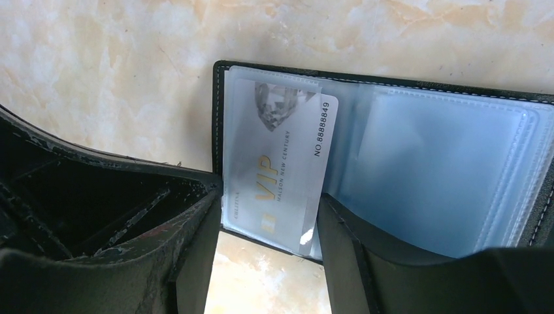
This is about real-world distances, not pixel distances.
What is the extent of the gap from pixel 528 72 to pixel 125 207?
17.7 cm

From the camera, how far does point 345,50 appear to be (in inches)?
5.28

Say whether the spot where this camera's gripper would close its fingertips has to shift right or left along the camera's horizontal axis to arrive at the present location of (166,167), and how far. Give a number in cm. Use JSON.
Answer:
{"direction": "left", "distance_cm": 5.1}

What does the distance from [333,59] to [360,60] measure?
13 millimetres

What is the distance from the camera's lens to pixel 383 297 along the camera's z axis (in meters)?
0.06

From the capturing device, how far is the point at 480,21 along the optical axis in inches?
4.43

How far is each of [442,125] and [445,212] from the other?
3.7cm

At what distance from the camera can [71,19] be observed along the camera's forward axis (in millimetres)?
198

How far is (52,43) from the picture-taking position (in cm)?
21.0

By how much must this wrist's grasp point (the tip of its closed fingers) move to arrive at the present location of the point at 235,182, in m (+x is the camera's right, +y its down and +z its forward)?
(-0.019, -0.007, 0.009)

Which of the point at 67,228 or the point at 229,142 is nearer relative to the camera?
the point at 67,228

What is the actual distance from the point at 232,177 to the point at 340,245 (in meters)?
0.08

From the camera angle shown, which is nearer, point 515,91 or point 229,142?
point 515,91

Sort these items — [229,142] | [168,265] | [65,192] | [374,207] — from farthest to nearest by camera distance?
[229,142] > [374,207] > [65,192] > [168,265]

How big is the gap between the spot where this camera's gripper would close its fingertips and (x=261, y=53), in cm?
7.6

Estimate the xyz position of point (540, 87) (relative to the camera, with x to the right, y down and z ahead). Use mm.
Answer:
(103, -28, 110)

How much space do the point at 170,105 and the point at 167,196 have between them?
67 mm

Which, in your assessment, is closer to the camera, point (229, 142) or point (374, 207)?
point (374, 207)

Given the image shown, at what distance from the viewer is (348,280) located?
90 mm

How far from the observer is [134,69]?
0.18m

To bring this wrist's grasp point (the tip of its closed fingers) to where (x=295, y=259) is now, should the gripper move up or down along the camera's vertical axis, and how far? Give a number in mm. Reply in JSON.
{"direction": "down", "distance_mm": 40}

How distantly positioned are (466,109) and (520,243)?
0.06 metres

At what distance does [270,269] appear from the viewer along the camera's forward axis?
7.00 inches

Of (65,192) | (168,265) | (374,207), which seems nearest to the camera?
(168,265)

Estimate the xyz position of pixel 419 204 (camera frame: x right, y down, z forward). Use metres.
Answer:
(0.063, 0.020, 0.124)

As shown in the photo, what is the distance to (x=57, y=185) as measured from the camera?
4.10 inches

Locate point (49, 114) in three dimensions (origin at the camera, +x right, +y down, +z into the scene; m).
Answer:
(-0.187, -0.037, 0.229)
